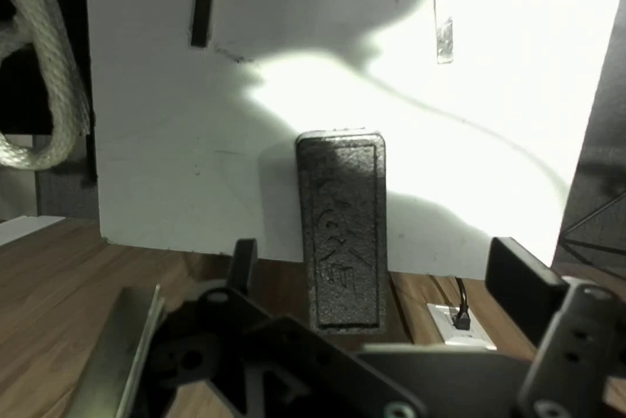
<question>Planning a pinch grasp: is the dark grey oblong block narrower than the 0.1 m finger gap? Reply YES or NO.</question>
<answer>YES.</answer>
